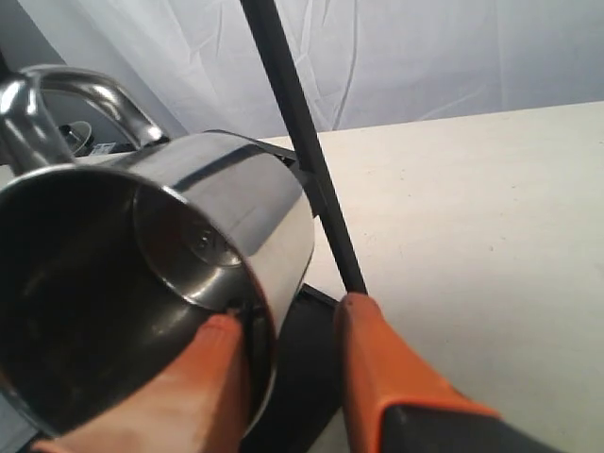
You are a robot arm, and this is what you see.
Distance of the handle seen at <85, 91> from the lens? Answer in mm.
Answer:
143 mm.
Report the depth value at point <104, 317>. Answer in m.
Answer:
I'd estimate 0.161 m.
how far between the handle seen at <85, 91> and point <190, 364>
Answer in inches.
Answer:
Approximately 3.9 in.
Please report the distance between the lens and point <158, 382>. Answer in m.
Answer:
Somewhere near 0.076 m.
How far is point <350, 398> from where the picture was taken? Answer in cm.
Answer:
I'd estimate 10.1 cm.
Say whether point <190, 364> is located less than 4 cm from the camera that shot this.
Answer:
no
